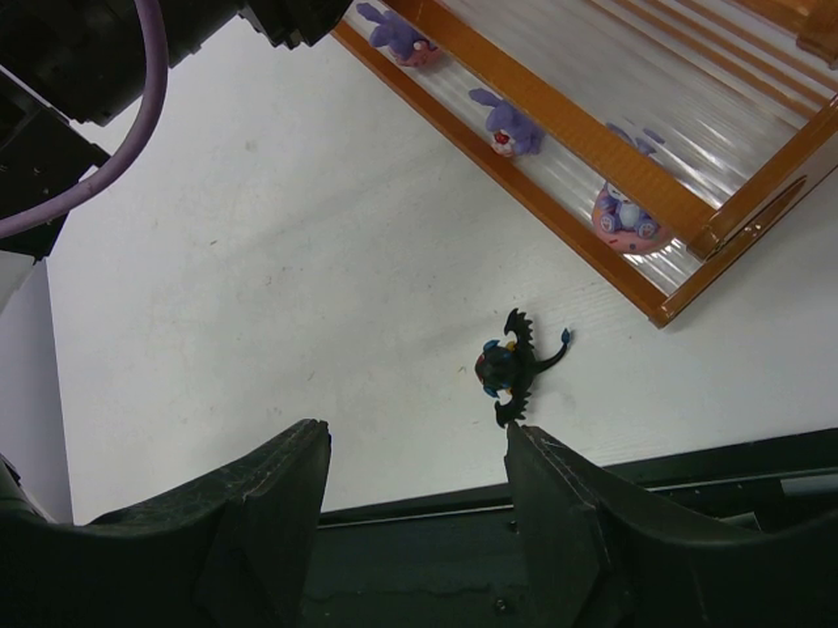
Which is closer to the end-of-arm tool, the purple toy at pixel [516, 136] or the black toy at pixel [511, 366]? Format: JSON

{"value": "black toy"}

